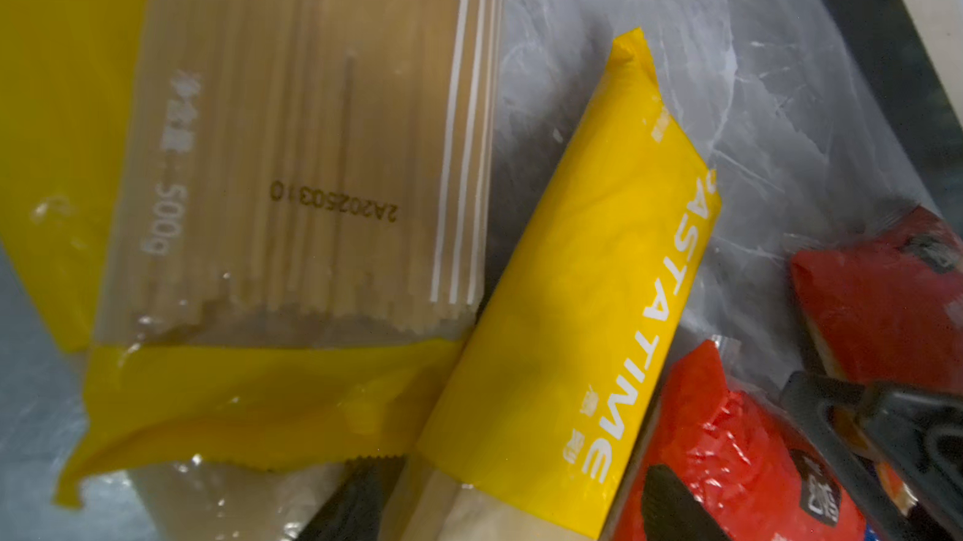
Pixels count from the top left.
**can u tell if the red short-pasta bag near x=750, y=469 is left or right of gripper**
Right, I think.

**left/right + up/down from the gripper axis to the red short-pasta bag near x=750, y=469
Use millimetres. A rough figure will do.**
It's 93 millimetres right and 54 millimetres down.

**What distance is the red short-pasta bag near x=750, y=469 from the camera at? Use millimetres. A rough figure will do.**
160 millimetres, roughly.

